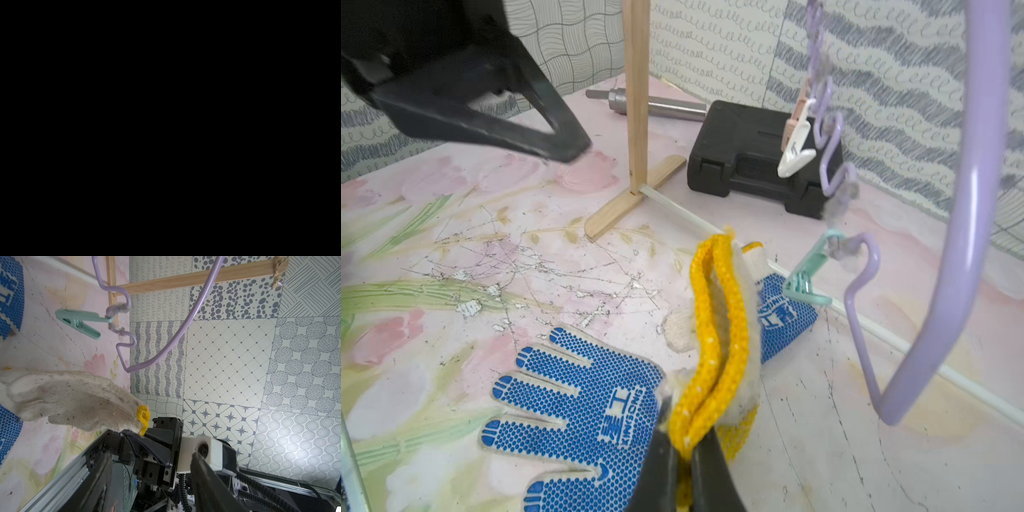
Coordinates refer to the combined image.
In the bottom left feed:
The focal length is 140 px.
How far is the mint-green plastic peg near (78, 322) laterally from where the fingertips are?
Left: 0.099 metres
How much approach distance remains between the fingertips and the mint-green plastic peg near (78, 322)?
0.143 metres
